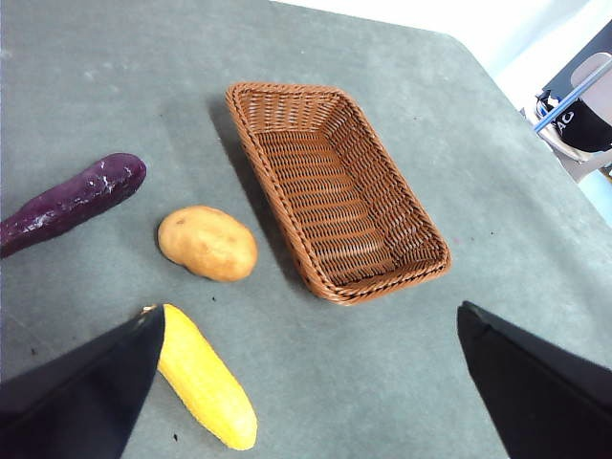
Estimate the physical length of the potato from the picture.
Answer: 9.2cm.
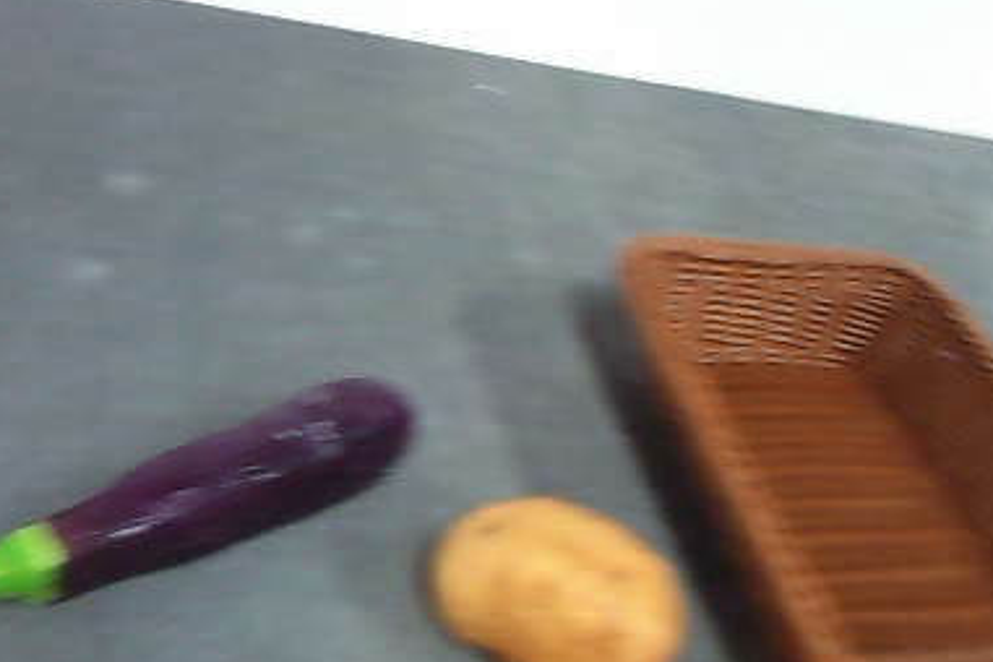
Estimate the physical length of the purple skin from the picture.
Answer: 13.4cm.
